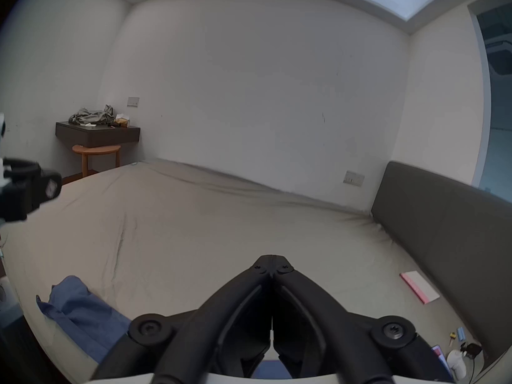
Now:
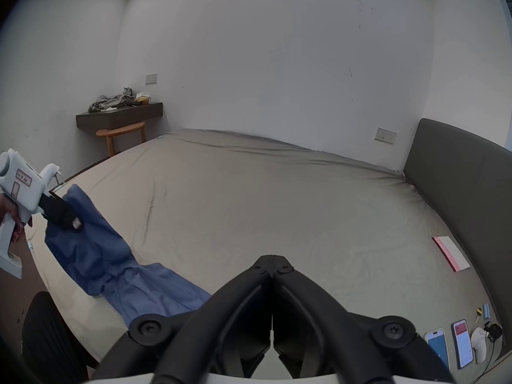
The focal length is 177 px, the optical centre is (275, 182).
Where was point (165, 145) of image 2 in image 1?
[138, 174]
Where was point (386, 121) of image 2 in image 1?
[355, 164]
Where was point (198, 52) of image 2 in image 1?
[182, 82]
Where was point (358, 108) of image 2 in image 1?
[328, 152]
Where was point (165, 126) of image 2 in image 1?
[140, 153]
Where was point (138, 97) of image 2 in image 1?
[118, 118]
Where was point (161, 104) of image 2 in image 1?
[138, 130]
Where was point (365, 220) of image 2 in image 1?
[332, 262]
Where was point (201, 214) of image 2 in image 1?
[171, 253]
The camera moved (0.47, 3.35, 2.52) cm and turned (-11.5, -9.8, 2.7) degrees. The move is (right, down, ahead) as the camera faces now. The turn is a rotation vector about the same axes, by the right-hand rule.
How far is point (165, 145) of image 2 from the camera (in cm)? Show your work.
Same point in image 1: (138, 174)
Lens distortion: too large to triangulate
Estimated depth ≈ 103.5 cm
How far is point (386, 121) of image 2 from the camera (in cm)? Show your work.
Same point in image 1: (355, 164)
Lens distortion: too large to triangulate
Estimated depth ≈ 113.6 cm
